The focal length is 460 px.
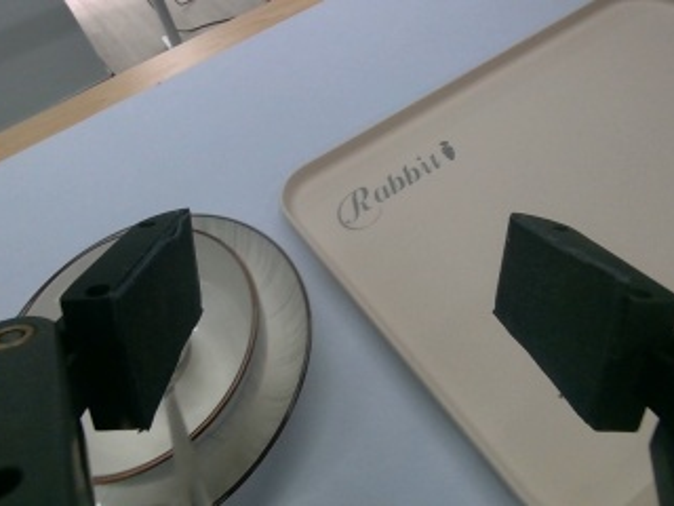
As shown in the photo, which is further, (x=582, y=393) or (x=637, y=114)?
(x=637, y=114)

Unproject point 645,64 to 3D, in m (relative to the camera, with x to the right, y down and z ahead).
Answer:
(0.232, -0.142, 0.352)

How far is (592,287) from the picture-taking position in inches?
3.22

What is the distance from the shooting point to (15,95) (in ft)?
5.060

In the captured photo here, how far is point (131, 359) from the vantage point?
0.075 m

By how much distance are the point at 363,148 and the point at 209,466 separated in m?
0.237

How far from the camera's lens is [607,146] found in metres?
0.310

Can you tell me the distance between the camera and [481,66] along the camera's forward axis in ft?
1.201

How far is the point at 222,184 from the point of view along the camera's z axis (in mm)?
348

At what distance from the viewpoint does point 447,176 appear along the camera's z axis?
12.44 inches

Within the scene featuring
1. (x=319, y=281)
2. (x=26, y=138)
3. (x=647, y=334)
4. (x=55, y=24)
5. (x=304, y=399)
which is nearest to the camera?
(x=647, y=334)

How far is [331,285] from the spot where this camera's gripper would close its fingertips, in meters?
0.173

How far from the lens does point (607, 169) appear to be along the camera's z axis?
29.8 centimetres

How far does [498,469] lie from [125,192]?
0.320 m

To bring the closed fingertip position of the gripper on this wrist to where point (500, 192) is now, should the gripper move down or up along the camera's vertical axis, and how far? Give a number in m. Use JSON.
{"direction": "up", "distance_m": 0.034}

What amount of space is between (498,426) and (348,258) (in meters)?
0.125

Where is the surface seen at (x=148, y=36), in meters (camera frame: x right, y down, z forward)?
(-0.866, -0.990, 2.050)

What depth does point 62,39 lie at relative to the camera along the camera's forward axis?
152.2cm

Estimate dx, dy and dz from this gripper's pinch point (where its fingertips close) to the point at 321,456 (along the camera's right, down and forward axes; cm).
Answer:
(-0.8, 10.3, 11.3)

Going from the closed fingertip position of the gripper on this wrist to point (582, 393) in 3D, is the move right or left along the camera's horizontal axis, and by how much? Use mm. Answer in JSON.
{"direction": "right", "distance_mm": 44}

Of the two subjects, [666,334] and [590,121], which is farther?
[590,121]

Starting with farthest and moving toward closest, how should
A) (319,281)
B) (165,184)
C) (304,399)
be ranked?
(165,184) → (319,281) → (304,399)

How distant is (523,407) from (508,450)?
2.2 cm

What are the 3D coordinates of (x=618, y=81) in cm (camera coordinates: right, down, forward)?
(20.8, -12.8, 34.6)

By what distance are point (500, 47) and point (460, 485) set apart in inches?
13.84

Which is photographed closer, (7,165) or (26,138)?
(7,165)

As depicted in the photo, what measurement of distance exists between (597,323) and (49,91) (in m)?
1.956
